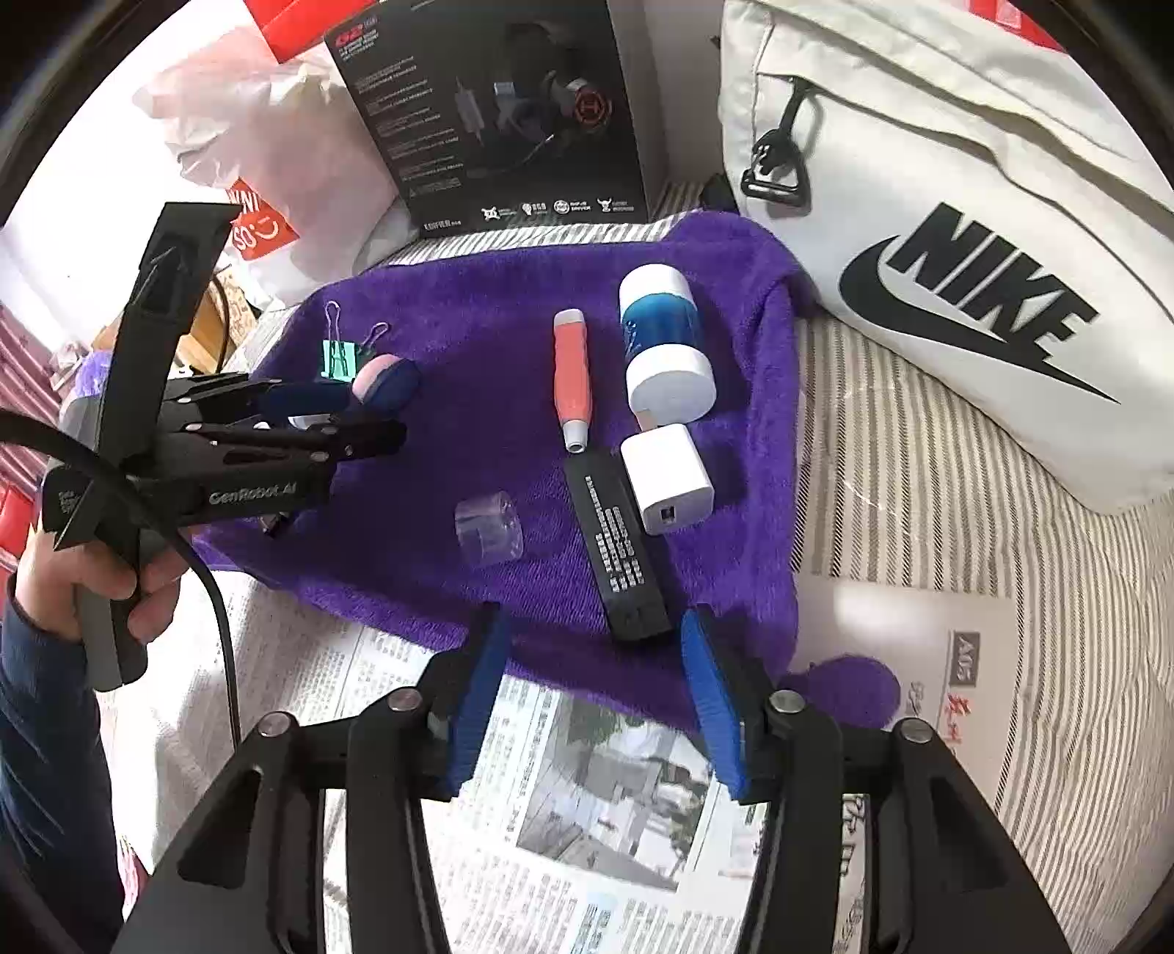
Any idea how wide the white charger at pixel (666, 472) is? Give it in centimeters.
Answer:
approximately 2.5 centimeters
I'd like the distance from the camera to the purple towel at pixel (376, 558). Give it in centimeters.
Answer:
approximately 19.1 centimeters
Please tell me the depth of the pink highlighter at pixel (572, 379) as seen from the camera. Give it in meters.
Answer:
approximately 0.199 meters
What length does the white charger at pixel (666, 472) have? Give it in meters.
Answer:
approximately 0.037 meters
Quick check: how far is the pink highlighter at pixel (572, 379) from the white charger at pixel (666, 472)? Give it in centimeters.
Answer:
approximately 7.4 centimeters
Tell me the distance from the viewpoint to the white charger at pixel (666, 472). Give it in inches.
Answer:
approximately 5.9 inches
